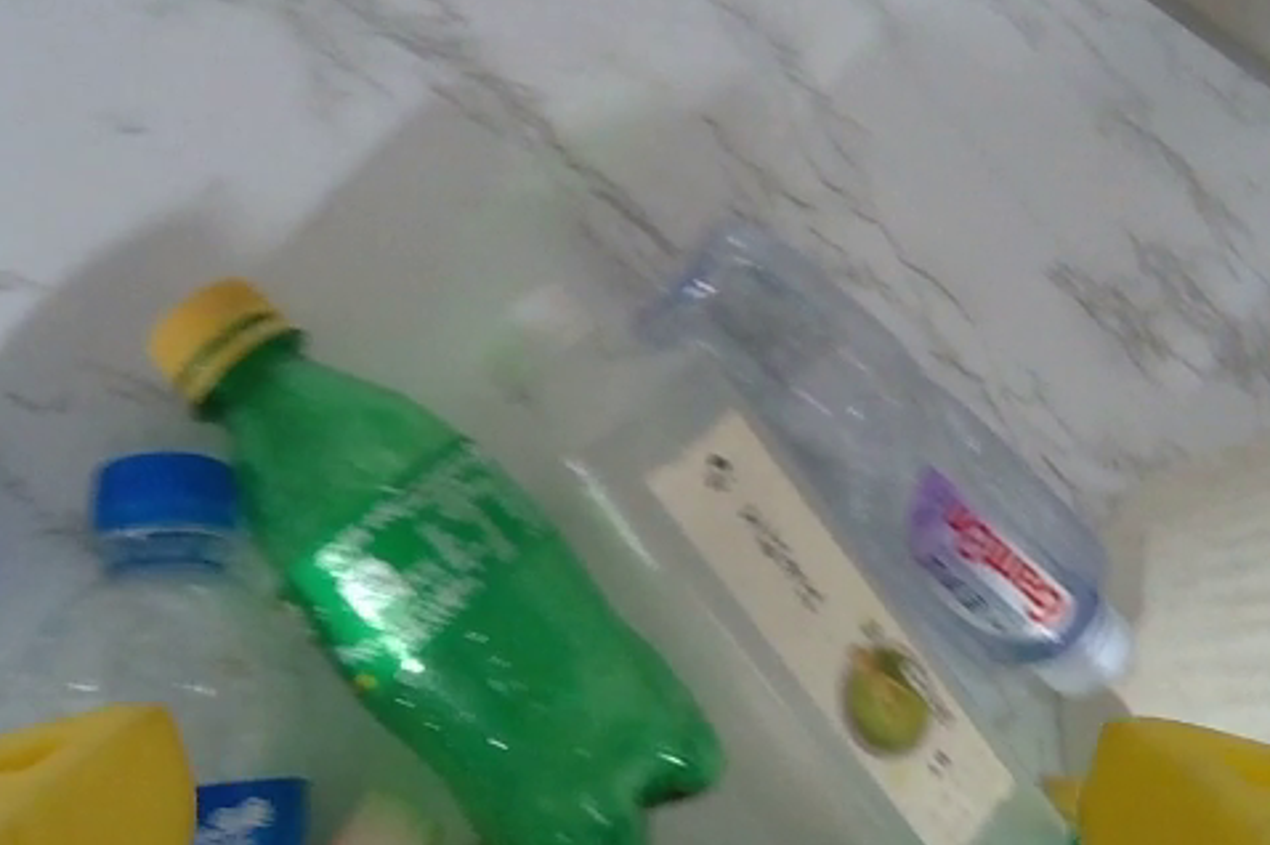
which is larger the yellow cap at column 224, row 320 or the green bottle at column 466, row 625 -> Looks like the green bottle.
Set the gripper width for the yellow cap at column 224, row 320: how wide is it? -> Best guess: 1.9 centimetres.
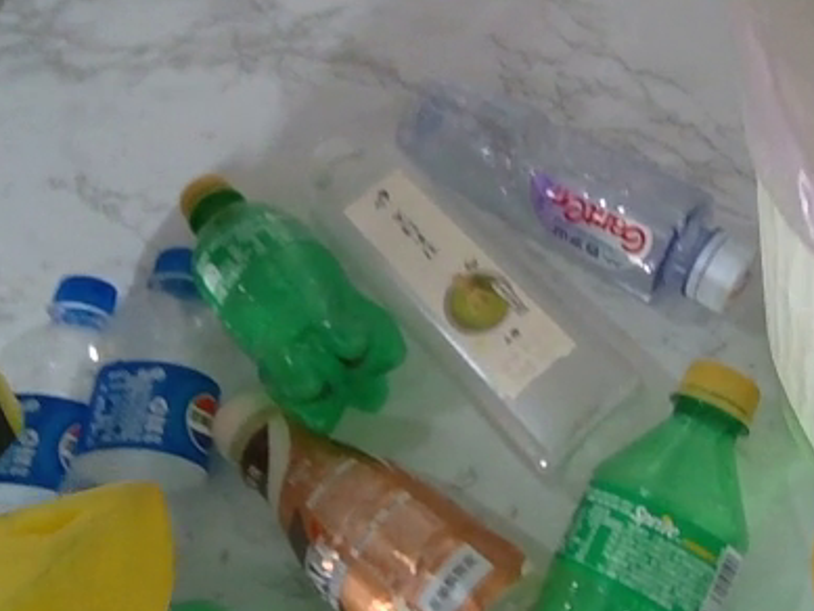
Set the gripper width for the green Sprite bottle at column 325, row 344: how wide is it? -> Best guess: 5.6 centimetres.
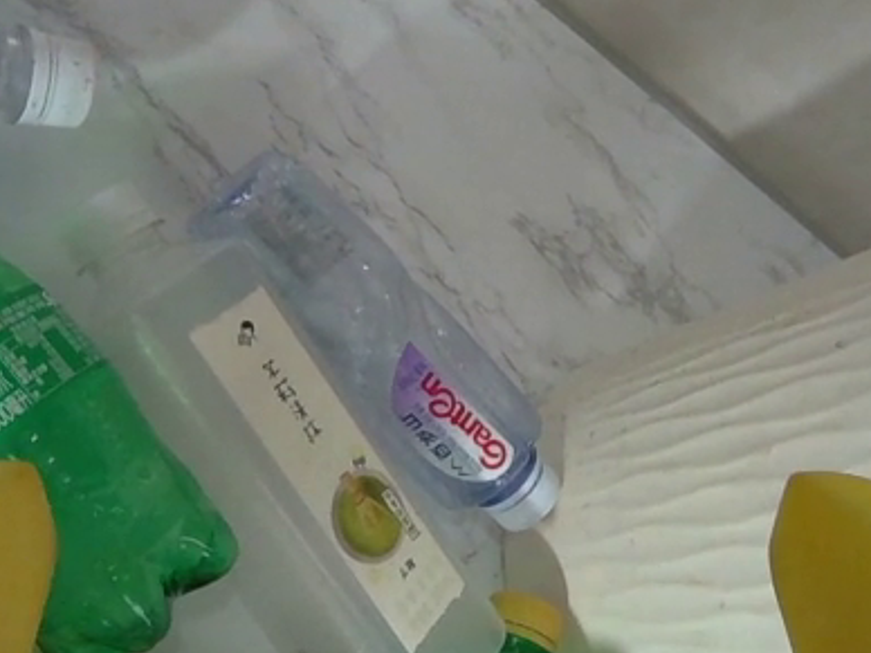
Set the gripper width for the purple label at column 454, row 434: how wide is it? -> Best guess: 2.6 centimetres.
